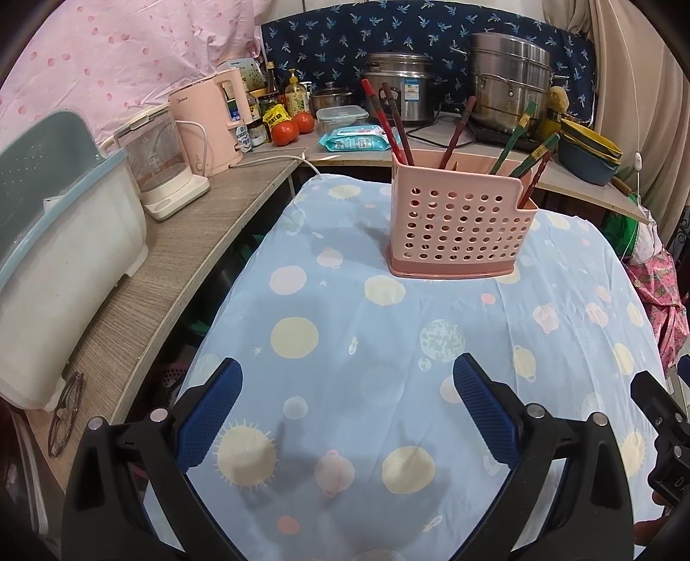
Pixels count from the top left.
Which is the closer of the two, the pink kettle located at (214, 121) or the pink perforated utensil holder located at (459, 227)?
The pink perforated utensil holder, I think.
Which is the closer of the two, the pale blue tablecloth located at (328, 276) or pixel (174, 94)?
The pale blue tablecloth located at (328, 276), I think.
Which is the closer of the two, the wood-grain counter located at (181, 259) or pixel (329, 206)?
The wood-grain counter located at (181, 259), I think.
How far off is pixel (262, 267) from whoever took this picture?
Close to 35.5 centimetres.
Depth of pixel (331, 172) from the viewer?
The depth is 60.7 centimetres.
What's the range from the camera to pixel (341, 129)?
It's about 63.0 centimetres away.
